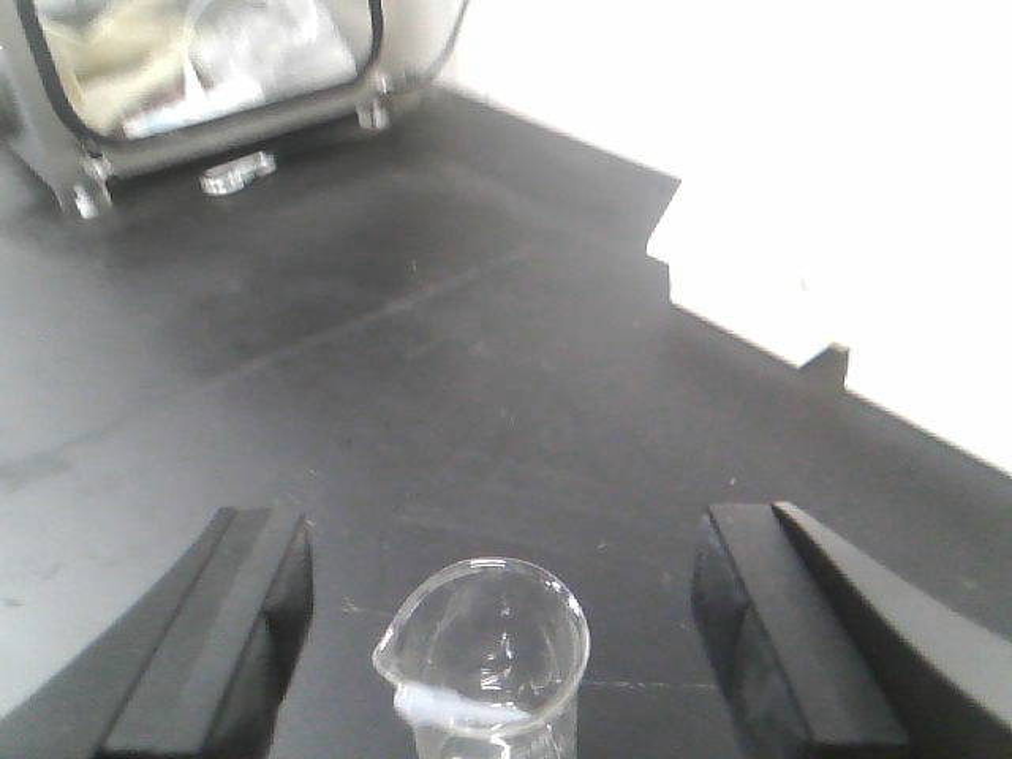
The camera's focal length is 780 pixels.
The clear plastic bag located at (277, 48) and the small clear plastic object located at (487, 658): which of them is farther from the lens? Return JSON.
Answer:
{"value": "clear plastic bag"}
